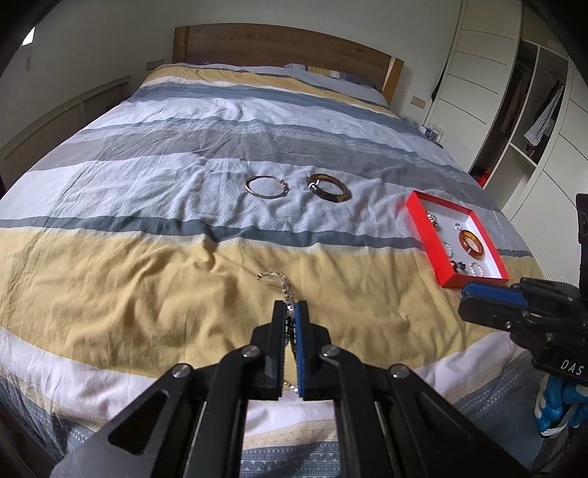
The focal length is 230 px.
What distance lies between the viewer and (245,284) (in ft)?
0.74

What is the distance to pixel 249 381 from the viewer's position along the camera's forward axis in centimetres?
6.8

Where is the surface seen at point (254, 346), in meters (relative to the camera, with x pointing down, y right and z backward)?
(0.039, -0.014, -0.082)

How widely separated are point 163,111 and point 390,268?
81.9cm

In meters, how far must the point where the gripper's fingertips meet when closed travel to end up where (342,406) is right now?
0.08

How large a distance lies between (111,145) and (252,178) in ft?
1.32

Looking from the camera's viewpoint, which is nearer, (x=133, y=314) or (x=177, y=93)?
(x=133, y=314)

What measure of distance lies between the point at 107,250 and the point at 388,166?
2.009 ft

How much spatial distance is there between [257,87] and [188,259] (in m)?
1.17

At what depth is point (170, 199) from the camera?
288 mm

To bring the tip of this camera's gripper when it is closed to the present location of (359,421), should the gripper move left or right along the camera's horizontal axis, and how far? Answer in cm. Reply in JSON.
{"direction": "right", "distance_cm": 1.9}

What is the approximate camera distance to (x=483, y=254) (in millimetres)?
370

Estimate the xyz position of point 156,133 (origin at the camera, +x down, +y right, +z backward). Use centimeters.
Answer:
(-28.6, -33.6, -43.9)

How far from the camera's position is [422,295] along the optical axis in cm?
26.9

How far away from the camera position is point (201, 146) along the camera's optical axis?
16.38 inches

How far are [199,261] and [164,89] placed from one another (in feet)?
3.85

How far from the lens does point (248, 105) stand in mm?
701

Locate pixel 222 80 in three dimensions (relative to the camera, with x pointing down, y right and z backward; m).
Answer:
(-0.974, -0.399, -1.005)

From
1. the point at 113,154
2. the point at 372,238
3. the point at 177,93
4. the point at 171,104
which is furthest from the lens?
the point at 177,93

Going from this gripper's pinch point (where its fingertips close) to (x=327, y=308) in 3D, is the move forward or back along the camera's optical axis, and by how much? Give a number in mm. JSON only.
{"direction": "forward", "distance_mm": 99}

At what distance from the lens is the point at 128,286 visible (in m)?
0.19

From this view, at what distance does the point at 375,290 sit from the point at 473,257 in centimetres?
30.1

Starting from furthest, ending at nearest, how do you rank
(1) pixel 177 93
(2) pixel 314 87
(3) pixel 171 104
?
(2) pixel 314 87 → (1) pixel 177 93 → (3) pixel 171 104

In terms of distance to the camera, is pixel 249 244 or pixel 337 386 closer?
pixel 337 386

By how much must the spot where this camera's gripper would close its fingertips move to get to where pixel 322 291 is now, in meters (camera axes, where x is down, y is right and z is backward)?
(0.013, 0.035, -0.113)

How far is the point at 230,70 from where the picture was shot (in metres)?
1.07
